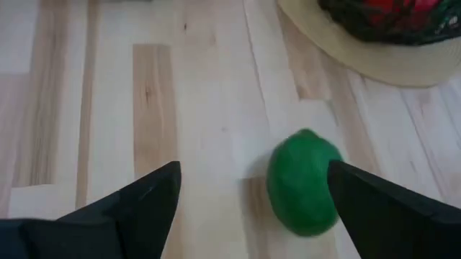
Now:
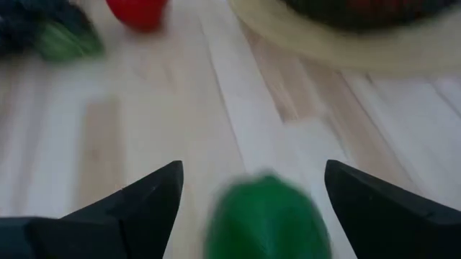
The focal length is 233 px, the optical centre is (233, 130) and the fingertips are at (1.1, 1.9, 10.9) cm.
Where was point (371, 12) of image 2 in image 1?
[383, 28]
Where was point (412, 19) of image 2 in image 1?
[404, 42]
